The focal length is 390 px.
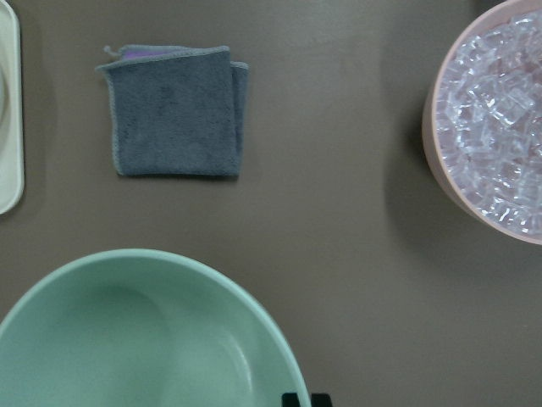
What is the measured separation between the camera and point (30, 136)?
1.274 feet

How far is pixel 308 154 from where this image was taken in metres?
0.395

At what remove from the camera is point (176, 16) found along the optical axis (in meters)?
0.392

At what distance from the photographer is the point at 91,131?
0.389 metres

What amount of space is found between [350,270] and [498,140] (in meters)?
0.181

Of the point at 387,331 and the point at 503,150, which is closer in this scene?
the point at 503,150

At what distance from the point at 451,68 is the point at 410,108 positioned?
6.5 cm

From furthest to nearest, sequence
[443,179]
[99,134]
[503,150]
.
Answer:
[99,134] → [503,150] → [443,179]

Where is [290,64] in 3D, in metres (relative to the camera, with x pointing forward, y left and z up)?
(0.394, -0.018, 0.138)

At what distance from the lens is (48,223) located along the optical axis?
388mm

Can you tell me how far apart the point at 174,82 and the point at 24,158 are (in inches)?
6.61

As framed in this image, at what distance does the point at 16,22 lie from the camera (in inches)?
15.12

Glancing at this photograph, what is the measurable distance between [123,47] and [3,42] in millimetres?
119

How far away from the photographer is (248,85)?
394 millimetres

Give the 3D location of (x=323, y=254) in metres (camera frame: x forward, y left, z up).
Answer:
(0.396, -0.052, -0.053)

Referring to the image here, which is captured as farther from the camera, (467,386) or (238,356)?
(467,386)

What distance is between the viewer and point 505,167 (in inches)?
13.76

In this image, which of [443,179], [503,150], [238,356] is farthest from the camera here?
[503,150]

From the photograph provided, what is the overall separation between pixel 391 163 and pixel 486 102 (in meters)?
0.098

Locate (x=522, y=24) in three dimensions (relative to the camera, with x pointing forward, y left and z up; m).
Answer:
(0.334, -0.214, 0.153)

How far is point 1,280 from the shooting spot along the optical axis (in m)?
0.387

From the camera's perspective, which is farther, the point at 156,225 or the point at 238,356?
the point at 156,225

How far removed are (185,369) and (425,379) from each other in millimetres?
300
